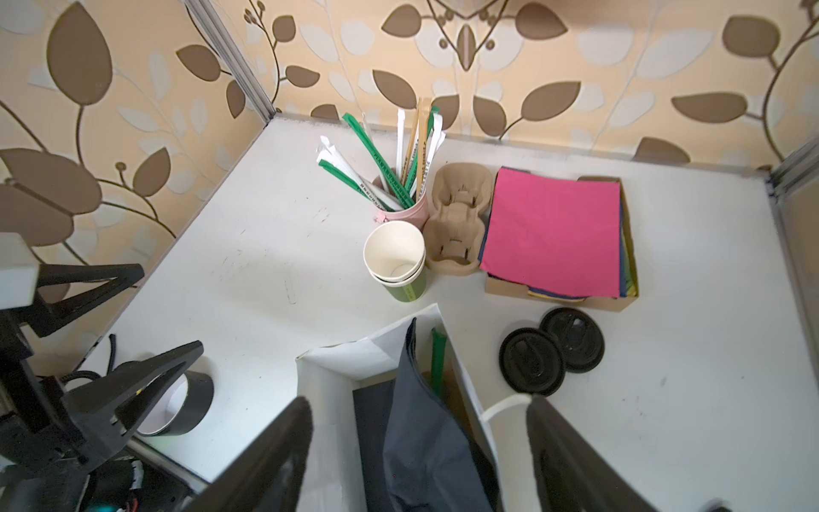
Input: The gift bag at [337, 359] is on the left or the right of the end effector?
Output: left
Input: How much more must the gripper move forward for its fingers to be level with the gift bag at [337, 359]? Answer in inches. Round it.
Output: about 4 inches
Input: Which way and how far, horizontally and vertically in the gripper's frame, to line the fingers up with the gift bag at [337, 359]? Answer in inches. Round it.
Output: left: 3 inches, down: 4 inches
